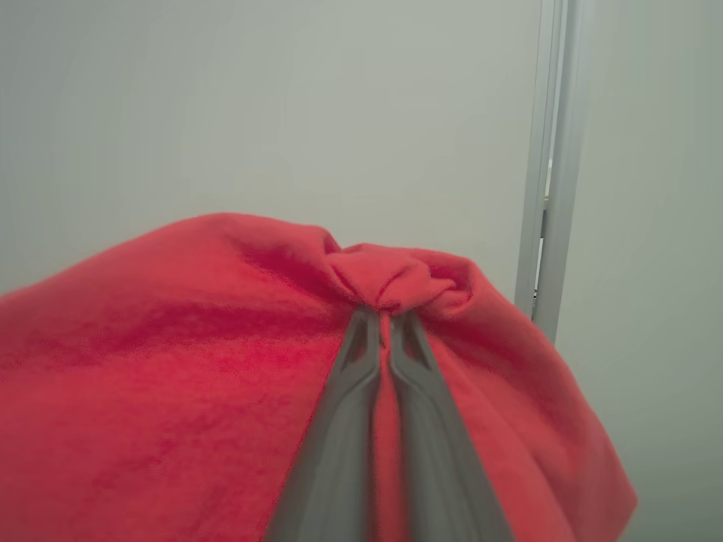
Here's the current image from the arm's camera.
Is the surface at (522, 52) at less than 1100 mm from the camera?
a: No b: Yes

b

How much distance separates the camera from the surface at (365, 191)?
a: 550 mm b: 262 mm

a

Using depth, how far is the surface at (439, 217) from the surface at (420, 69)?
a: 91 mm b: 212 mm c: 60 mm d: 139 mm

b

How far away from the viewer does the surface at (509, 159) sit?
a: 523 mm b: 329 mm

a

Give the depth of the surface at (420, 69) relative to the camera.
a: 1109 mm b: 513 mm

b

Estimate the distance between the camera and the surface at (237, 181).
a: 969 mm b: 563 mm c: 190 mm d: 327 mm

b

